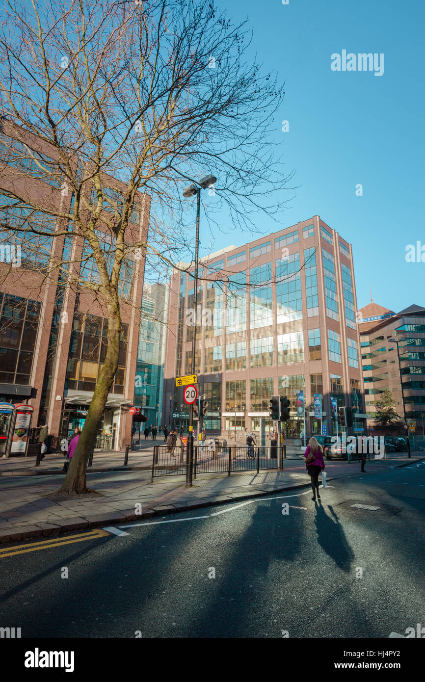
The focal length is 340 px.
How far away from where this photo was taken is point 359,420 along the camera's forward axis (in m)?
54.5

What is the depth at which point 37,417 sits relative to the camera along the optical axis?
23.4 metres

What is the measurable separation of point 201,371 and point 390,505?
57.4 metres

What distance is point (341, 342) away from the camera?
5166cm

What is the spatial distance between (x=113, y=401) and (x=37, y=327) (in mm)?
7400

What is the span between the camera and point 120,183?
1155cm

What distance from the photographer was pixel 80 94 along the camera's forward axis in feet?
25.9

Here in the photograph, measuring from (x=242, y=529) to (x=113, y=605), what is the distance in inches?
132

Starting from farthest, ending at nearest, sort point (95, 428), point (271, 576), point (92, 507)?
point (95, 428) > point (92, 507) > point (271, 576)

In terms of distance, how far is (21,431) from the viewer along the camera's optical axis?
17828mm

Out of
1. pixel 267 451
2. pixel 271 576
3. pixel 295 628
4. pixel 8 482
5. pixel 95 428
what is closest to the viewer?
pixel 295 628

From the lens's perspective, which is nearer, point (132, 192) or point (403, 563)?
point (403, 563)

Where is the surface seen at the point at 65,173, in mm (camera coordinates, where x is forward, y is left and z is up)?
(7953, 3443, 3901)

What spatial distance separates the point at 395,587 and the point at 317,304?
159 ft

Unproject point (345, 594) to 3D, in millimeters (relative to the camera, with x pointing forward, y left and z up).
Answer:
(3699, -1447, -2752)

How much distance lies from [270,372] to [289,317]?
909cm

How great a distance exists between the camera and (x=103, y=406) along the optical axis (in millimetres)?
8906

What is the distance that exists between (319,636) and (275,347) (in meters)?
51.7

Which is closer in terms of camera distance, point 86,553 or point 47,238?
point 86,553

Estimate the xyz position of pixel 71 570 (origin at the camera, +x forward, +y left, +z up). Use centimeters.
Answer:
(417, 172, -281)

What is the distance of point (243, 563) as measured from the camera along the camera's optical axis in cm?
455

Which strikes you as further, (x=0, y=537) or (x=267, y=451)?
(x=267, y=451)

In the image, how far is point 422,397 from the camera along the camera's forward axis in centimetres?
7531
